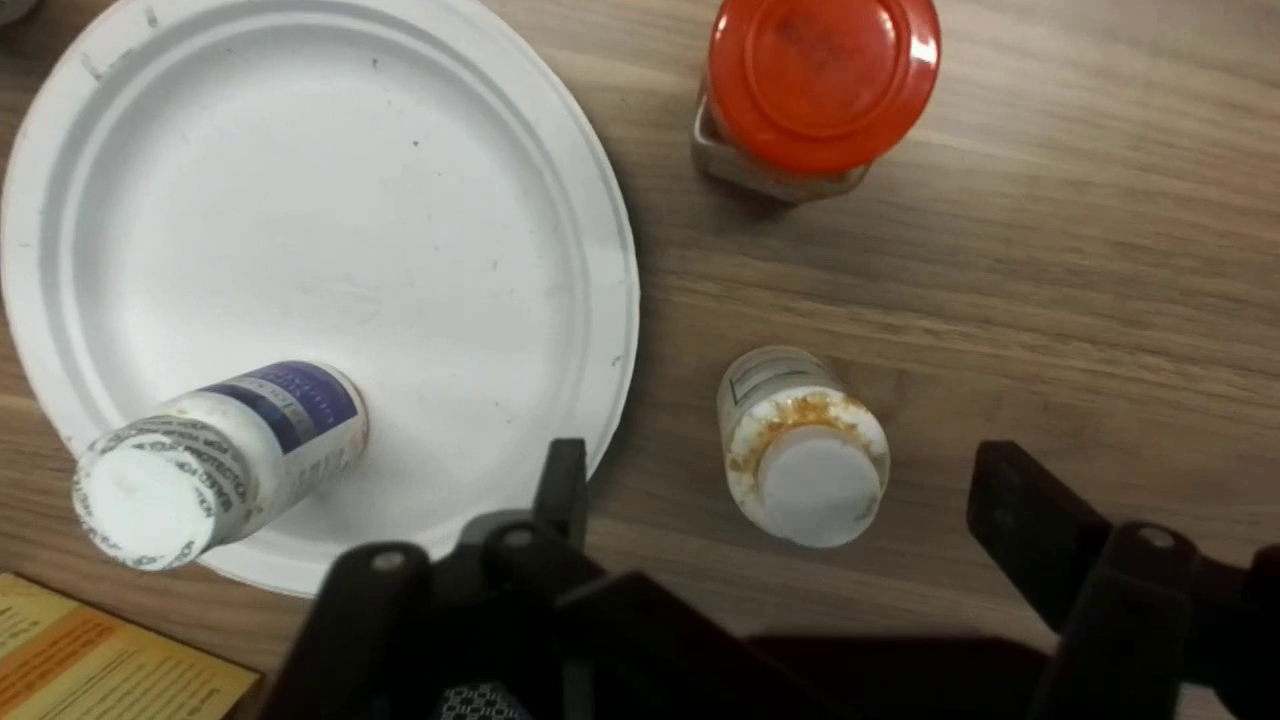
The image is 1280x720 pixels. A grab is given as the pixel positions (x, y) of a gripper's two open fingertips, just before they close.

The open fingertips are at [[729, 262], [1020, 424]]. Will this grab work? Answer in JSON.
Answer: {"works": false, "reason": "misses"}

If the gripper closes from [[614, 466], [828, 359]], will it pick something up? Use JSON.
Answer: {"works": false, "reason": "slips"}

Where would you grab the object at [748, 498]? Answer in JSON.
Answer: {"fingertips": [[687, 490], [907, 387]]}

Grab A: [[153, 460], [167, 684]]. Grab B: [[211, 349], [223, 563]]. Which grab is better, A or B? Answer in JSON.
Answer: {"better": "B", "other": "finger_hits_object"}

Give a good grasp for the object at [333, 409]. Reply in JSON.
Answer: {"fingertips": [[162, 361], [284, 553]]}

